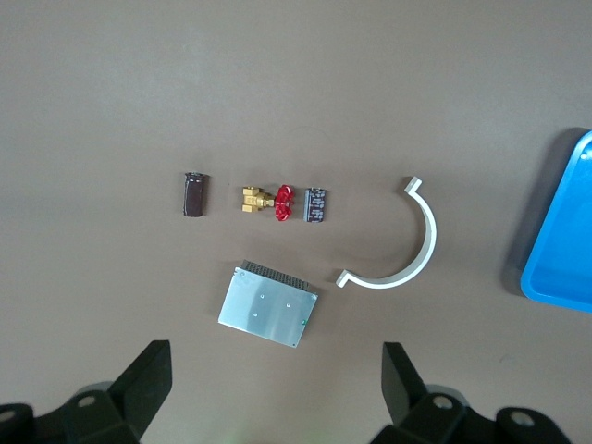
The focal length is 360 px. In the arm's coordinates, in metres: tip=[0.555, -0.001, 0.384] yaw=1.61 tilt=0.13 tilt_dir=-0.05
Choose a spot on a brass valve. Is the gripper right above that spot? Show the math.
Brass valve: at (255, 199)
Where the gripper would land: (295, 210)
Error right in the image ≈ -0.056 m
Error up in the image ≈ 0.023 m
Image right, in the arm's axes = (cos(yaw), sin(yaw)) = (cos(1.61), sin(1.61)) = (-0.039, 0.999)
Image up, in the arm's axes = (-sin(yaw), cos(yaw)) = (-0.999, -0.039)
Move = error right × image right + error up × image up = -0.056 × (-0.039, 0.999) + 0.023 × (-0.999, -0.039) = (-0.021, -0.057) m
New position = tip + move = (0.555, -0.001) + (-0.021, -0.057) = (0.534, -0.058) m
Distance to move = √((-0.021)² + (-0.057)²) = 0.061 m
Lined up (within 0.02 m)? 0.061 ≥ 0.02, so no
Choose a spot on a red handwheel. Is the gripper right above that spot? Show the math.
Red handwheel: at (284, 201)
Where the gripper would land: (295, 210)
Error right in the image ≈ -0.014 m
Error up in the image ≈ 0.023 m
Image right, in the arm's axes = (cos(yaw), sin(yaw)) = (cos(1.61), sin(1.61)) = (-0.039, 0.999)
Image up, in the arm's axes = (-sin(yaw), cos(yaw)) = (-0.999, -0.039)
Move = error right × image right + error up × image up = -0.014 × (-0.039, 0.999) + 0.023 × (-0.999, -0.039) = (-0.022, -0.015) m
New position = tip + move = (0.555, -0.001) + (-0.022, -0.015) = (0.533, -0.016) m
Distance to move = √((-0.022)² + (-0.015)²) = 0.027 m
Lined up (within 0.02 m)? 0.027 ≥ 0.02, so no
